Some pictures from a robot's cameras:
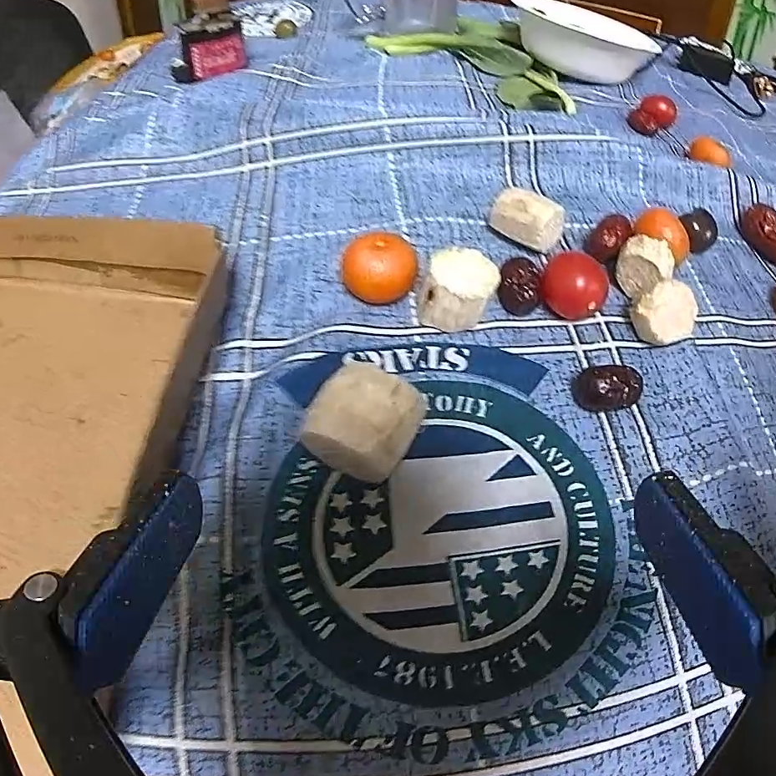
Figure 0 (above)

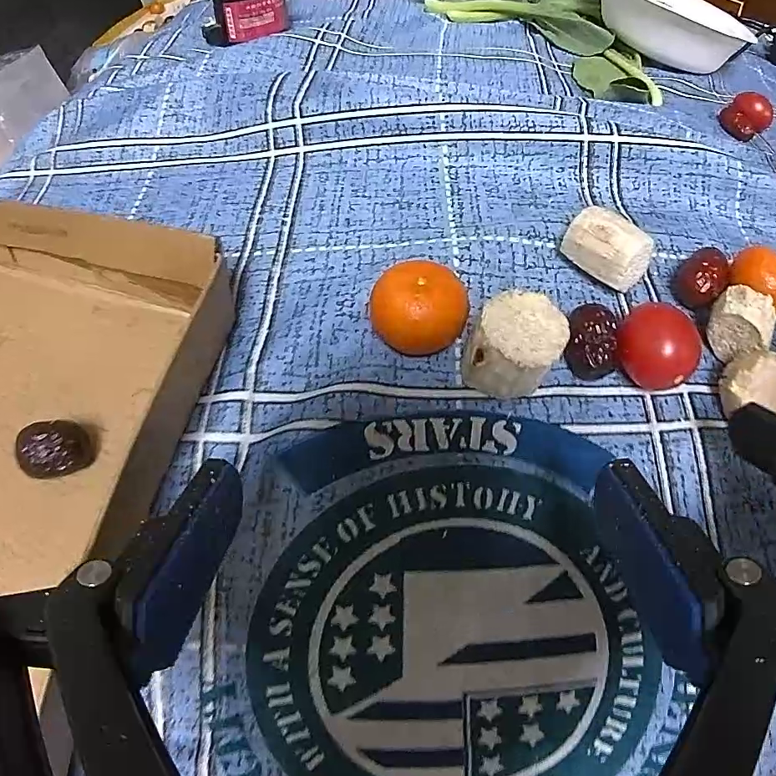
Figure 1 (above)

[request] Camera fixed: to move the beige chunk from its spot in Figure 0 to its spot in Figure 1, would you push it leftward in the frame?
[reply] no
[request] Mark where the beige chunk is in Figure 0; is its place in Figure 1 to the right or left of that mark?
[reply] right
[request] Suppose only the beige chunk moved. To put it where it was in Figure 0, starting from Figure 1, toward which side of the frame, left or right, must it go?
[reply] left
